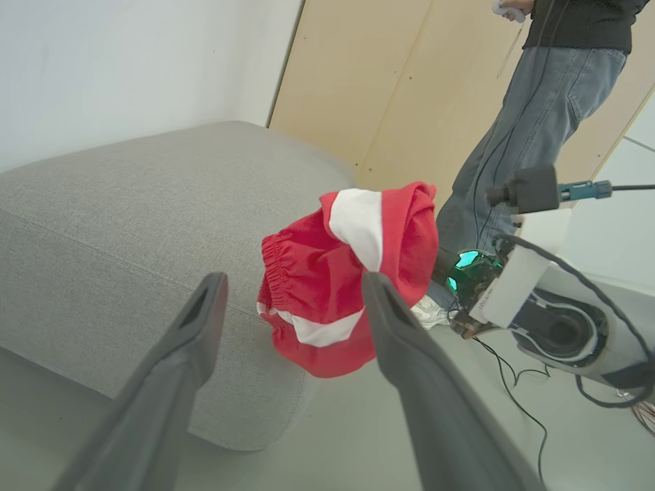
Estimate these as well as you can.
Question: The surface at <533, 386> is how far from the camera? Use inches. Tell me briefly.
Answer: From the viewpoint of this photo, the surface at <533, 386> is 43.0in away.

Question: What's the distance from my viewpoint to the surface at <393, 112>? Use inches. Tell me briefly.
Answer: The range from the camera to the surface at <393, 112> is 70.3in.

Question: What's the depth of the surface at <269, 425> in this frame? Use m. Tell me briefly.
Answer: Along the camera's viewing axis, the surface at <269, 425> is 0.467m out.

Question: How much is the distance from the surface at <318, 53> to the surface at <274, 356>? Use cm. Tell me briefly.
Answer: As the crow flies, the surface at <318, 53> to the surface at <274, 356> is 167.5cm.

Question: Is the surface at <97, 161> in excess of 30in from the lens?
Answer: No

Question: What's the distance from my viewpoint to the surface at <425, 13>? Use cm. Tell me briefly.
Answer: The surface at <425, 13> has a depth from the camera of 158.4cm.

